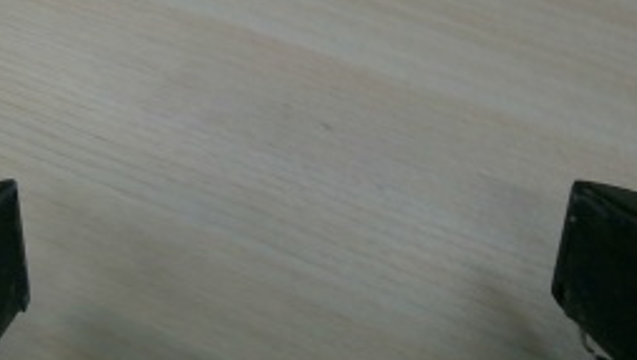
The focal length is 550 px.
Quick one: how much further out is the spot at x=507, y=122 than the spot at x=341, y=338 in mm?

Around 24 mm, I think.

How far from the camera would you say the spot at x=366, y=147 is in mm?

Its depth is about 129 mm.

does the spot at x=351, y=11 exceed 100 mm in distance from the camera
True or false?

True.

How far is the spot at x=341, y=338 away from the spot at x=366, y=147 in mm?

Roughly 43 mm.

